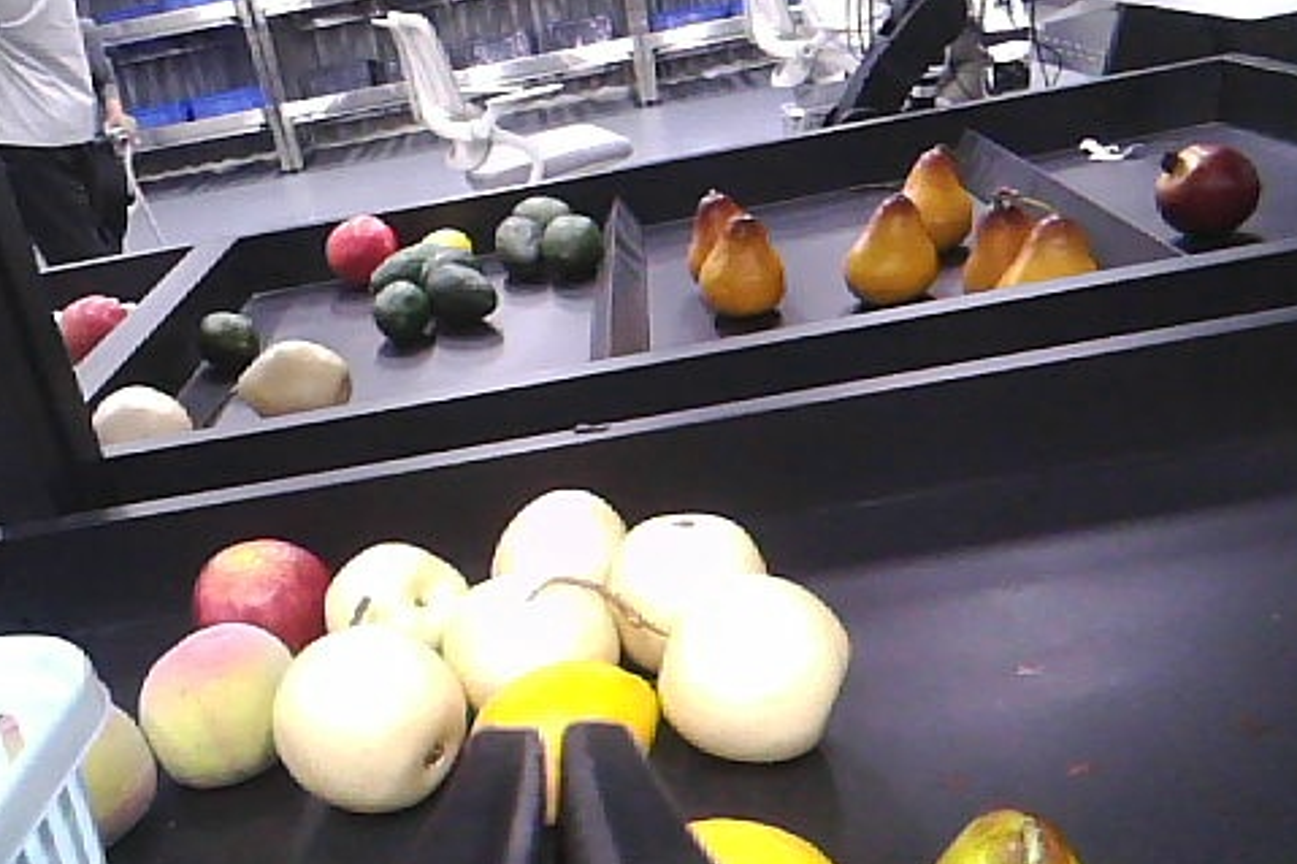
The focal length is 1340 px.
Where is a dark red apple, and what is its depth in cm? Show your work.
Pixel: (364, 239)
Opposite edges: (336, 272), (380, 220)
Size in pixels = √((380 - 336)² + (272 - 220)²) = 68 px
True size ≈ 7.8 cm
Depth = focal length · true size / size in pixels = 1340 · 7.8 / 68 = 153.7 cm
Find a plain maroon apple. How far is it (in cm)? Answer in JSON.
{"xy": [1206, 185], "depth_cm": 109.3}
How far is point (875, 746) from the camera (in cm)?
58.8
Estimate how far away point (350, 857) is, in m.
0.587
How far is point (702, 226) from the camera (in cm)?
122.7
